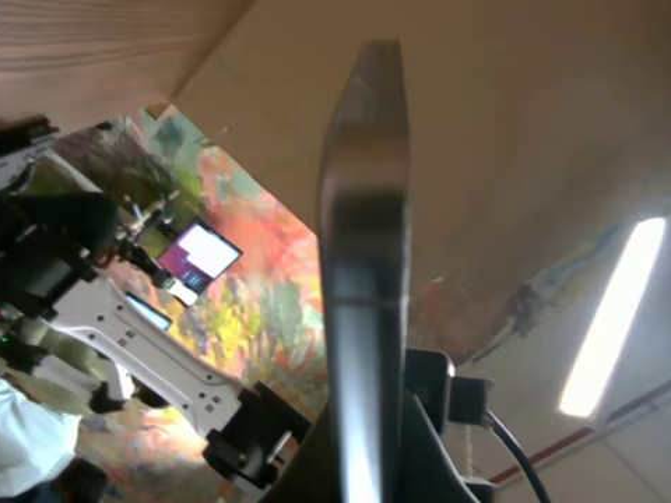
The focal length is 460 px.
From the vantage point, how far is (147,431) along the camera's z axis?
118.71 inches

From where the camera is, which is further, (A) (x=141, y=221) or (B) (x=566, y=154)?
(A) (x=141, y=221)

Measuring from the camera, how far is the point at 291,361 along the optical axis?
9.292 ft

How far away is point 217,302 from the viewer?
2694mm

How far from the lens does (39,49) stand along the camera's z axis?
41.9 cm

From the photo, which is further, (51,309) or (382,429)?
(51,309)

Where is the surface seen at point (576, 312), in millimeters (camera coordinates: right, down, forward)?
(1519, 383, 2727)

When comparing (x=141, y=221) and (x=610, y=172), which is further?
(x=141, y=221)

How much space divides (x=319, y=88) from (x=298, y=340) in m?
2.11

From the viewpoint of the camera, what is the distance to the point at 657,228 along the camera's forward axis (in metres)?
2.10

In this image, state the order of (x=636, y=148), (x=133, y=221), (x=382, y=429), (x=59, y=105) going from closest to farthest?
1. (x=382, y=429)
2. (x=59, y=105)
3. (x=636, y=148)
4. (x=133, y=221)

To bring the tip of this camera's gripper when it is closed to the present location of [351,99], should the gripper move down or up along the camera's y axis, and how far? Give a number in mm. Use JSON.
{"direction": "up", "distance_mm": 54}

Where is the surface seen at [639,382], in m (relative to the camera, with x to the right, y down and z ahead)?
(1.621, 0.698, 2.270)

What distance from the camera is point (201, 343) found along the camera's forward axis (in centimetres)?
280.9

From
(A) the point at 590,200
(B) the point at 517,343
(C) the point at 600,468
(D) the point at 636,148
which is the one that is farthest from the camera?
(B) the point at 517,343

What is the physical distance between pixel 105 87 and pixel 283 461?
1.669ft

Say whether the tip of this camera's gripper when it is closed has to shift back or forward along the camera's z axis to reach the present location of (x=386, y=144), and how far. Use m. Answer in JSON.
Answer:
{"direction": "back", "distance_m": 0.043}

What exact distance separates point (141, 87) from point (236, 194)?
174.7cm

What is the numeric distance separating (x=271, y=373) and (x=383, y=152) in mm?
2960

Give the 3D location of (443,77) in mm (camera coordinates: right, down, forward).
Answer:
(196, -314, 804)

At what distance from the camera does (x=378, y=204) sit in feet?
0.17

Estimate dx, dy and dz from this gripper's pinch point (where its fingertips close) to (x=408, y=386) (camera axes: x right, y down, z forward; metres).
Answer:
(0.030, 0.034, 0.130)

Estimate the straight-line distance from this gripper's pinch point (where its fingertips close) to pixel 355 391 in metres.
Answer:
0.04

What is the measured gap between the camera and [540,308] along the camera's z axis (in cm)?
276.3

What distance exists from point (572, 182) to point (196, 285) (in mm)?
2153

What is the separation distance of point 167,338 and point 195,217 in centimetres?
213.5

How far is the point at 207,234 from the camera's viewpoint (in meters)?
2.48
